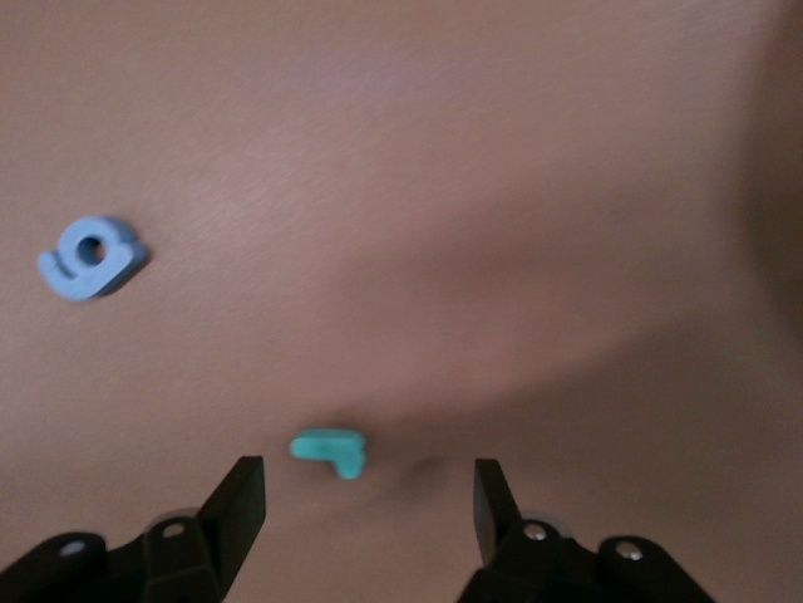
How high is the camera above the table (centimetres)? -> 17.3 centimeters.
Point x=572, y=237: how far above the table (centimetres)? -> 0.0 centimeters.
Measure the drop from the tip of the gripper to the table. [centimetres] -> 2.2 centimeters.
